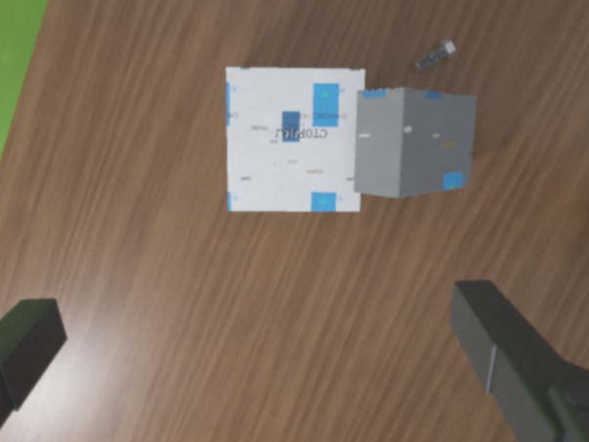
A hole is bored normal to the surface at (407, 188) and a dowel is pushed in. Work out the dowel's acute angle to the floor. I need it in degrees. 48
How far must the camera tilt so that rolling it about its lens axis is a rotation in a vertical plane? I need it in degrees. 78
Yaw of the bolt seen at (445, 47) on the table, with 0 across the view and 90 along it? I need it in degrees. 30
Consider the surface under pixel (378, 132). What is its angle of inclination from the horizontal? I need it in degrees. 48
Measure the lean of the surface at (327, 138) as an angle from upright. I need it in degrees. 90
